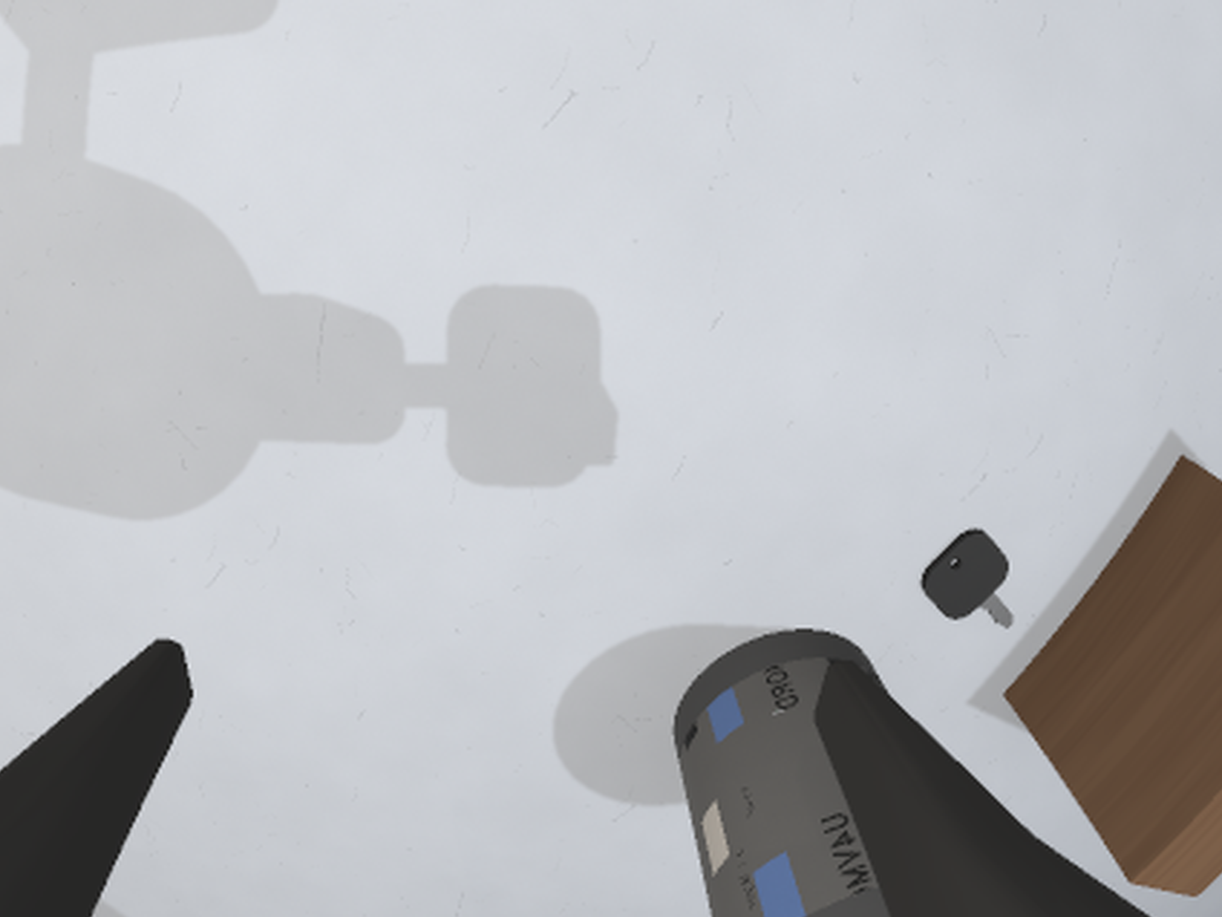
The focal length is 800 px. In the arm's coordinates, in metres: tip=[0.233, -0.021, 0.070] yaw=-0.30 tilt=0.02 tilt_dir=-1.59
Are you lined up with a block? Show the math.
Block: pixel (1203, 679)
Going straight down, the gripper lands at: (509, 464)
Error right in the image ≈ 0.207 m
Error up in the image ≈ -0.039 m
Image right, in the arm's axes = (cos(yaw), sin(yaw)) = (cos(-0.30), sin(-0.30)) = (0.955, -0.296)
Image up, in the arm's axes = (-sin(yaw), cos(yaw)) = (0.296, 0.955)
Move = error right × image right + error up × image up = 0.207 × (0.955, -0.296) + (-0.039) × (0.296, 0.955) = (0.186, -0.099) m
Target = tip + move = (0.233, -0.021) + (0.186, -0.099) = (0.419, -0.120) m
Length of the move = √(0.186² + (-0.099)²) = 0.211 m
Lined up (within 0.02 m)? 0.211 ≥ 0.02, so no
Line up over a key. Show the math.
Key: pixel (969, 578)
Going straight down, the gripper lands at: (509, 464)
Error right in the image ≈ 0.144 m
Error up in the image ≈ -0.034 m
Image right, in the arm's axes = (cos(yaw), sin(yaw)) = (cos(-0.30), sin(-0.30)) = (0.955, -0.296)
Image up, in the arm's axes = (-sin(yaw), cos(yaw)) = (0.296, 0.955)
Move = error right × image right + error up × image up = 0.144 × (0.955, -0.296) + (-0.034) × (0.296, 0.955) = (0.127, -0.075) m
Target = tip + move = (0.233, -0.021) + (0.127, -0.075) = (0.360, -0.096) m
Length of the move = √(0.127² + (-0.075)²) = 0.147 m
Lined up to begin with (within 0.02 m)? 0.147 ≥ 0.02, so no
